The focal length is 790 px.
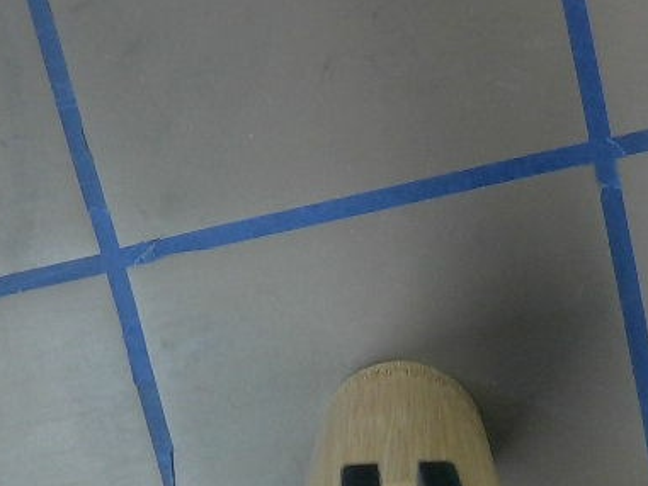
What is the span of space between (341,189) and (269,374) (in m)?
0.10

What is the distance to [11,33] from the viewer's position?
14.72 inches

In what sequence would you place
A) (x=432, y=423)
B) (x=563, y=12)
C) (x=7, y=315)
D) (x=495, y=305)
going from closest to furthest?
(x=432, y=423)
(x=563, y=12)
(x=495, y=305)
(x=7, y=315)

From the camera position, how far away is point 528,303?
1.222 ft

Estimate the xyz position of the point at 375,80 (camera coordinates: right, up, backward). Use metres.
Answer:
(0.024, 0.075, -0.361)

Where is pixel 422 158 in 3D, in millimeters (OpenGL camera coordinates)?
(46, 39, -366)

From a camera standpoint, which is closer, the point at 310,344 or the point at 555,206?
the point at 555,206

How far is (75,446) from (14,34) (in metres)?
0.21

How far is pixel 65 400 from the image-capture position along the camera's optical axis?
1.328ft

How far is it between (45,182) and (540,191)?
0.24 m

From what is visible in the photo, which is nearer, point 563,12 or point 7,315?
point 563,12

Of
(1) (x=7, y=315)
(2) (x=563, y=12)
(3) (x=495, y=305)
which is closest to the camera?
(2) (x=563, y=12)

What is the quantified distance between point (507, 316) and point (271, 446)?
0.441 feet

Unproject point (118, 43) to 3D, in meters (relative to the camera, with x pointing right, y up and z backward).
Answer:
(-0.097, 0.094, -0.370)

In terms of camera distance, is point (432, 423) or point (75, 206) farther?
point (75, 206)

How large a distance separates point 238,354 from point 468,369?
0.370 ft

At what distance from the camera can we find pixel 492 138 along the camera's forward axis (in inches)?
14.20

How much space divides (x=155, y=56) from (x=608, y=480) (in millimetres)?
299

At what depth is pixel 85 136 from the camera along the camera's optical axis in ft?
1.25

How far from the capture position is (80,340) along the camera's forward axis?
0.40 m

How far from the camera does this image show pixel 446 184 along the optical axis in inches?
14.43

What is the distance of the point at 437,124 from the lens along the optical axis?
0.36 meters

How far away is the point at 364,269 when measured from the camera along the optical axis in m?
0.38
